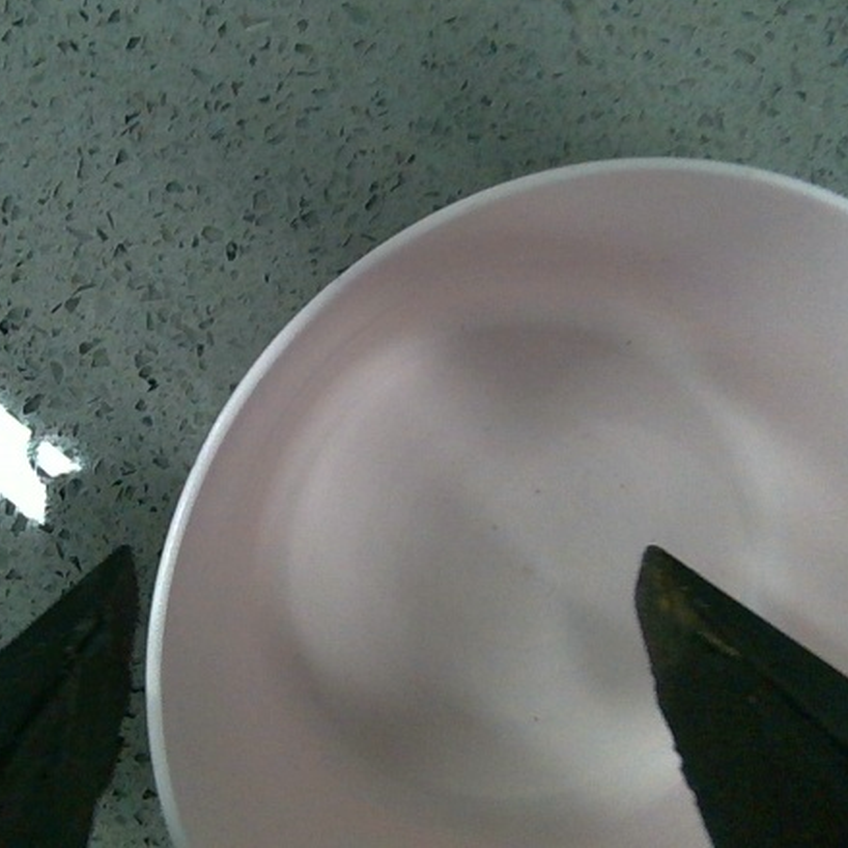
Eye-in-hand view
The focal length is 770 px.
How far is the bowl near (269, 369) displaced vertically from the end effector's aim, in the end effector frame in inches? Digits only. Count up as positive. 1.2
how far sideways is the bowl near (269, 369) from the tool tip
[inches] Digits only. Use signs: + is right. -0.5
